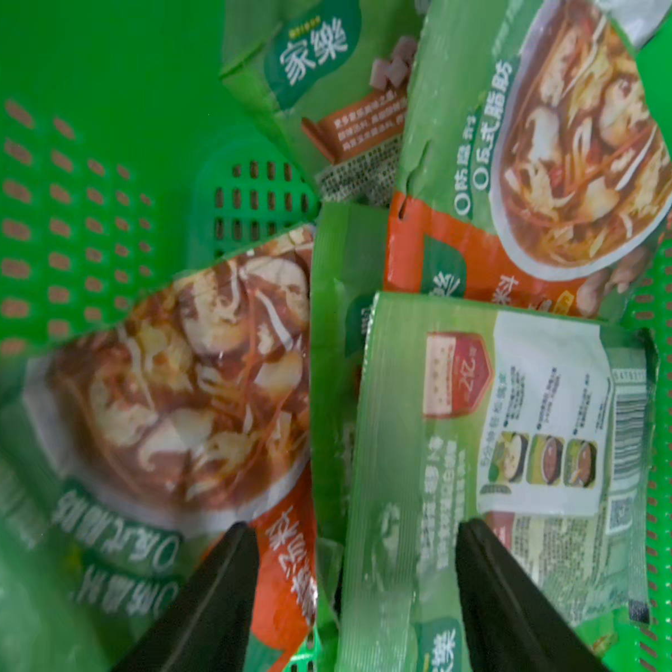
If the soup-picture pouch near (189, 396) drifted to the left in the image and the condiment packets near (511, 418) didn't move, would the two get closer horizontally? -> No.
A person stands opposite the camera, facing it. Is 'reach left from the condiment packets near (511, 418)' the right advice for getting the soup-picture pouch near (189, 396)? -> No.
